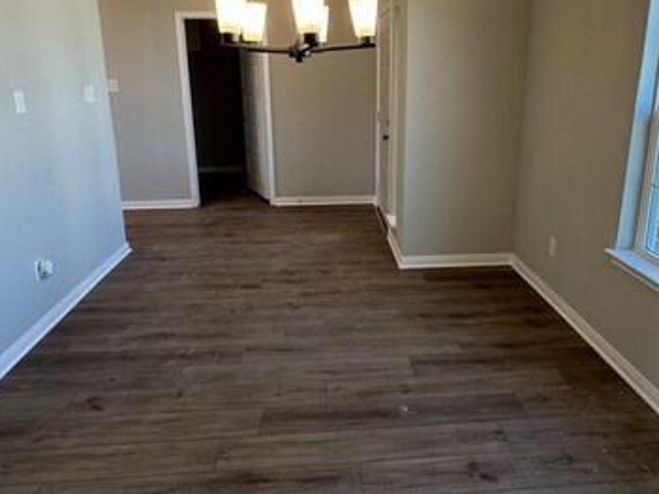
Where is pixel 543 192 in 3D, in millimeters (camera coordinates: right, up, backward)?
(1467, 384, -3124)

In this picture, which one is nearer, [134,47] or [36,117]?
[36,117]

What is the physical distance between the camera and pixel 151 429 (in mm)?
2233

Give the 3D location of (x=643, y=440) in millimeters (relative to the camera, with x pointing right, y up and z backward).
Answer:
(1310, -787, -2010)

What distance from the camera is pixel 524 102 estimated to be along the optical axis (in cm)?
326

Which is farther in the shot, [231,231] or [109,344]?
[231,231]

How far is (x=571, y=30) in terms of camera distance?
259 cm

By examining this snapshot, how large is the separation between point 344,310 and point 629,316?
5.27 feet

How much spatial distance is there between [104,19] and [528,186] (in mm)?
4407

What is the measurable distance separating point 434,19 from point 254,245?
2.40 metres

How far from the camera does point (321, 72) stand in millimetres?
4930

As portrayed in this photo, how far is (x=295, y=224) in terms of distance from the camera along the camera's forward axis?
482 centimetres

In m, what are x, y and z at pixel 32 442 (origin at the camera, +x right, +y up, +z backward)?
(-1.21, -0.78, -2.20)

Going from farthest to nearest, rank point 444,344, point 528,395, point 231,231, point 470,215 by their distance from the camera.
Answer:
point 231,231, point 470,215, point 444,344, point 528,395

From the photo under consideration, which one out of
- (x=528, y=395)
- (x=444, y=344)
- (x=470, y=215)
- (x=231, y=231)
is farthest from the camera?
(x=231, y=231)

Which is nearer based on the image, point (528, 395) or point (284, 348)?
point (528, 395)

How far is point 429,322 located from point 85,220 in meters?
2.46

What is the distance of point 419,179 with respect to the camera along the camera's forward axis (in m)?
3.48

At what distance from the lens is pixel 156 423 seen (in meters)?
2.26

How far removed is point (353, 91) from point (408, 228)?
2110 millimetres

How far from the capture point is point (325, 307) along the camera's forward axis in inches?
126

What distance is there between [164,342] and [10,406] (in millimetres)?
723

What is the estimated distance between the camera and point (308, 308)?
318 cm
